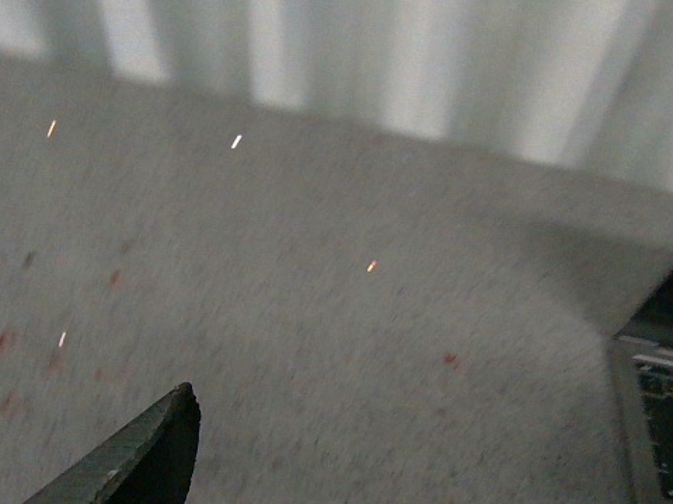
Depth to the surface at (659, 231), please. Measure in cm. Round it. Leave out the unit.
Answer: 52
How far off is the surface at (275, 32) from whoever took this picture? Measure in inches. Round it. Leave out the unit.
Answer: 22
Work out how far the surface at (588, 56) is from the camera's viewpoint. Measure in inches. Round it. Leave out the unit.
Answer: 20
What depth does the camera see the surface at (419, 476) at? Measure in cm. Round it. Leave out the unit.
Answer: 31
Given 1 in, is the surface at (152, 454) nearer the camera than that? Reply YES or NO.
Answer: NO.
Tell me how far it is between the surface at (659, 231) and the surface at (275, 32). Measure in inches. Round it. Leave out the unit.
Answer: 17
